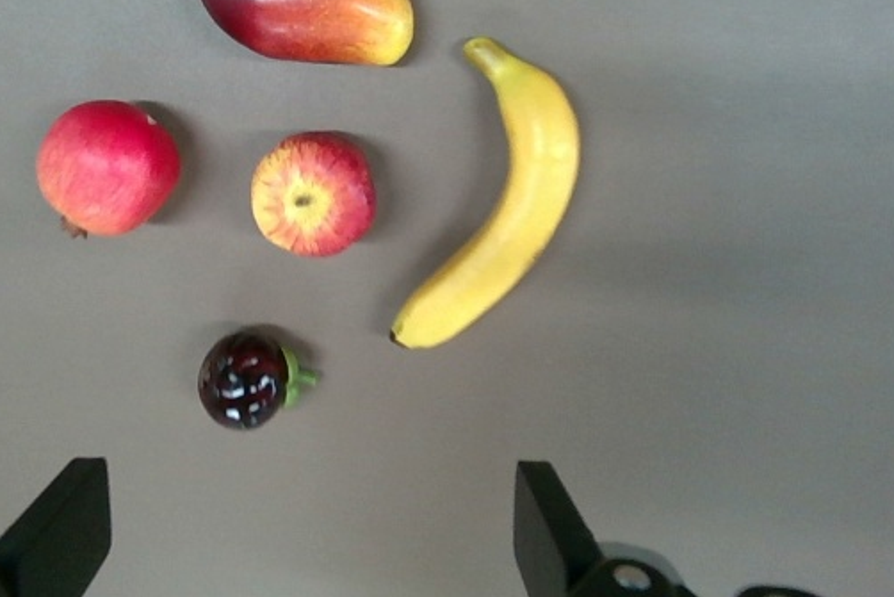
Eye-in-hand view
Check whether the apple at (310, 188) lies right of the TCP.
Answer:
no
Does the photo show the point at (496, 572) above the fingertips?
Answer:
no
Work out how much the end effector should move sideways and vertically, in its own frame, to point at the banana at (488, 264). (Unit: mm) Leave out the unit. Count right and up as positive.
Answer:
[87, 25]
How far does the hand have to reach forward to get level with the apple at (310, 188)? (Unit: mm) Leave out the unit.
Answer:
217
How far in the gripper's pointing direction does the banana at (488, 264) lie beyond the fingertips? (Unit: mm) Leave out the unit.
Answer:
239
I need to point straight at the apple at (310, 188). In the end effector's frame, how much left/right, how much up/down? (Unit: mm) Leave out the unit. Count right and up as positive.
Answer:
[-14, 69]
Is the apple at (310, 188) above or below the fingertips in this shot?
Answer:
above
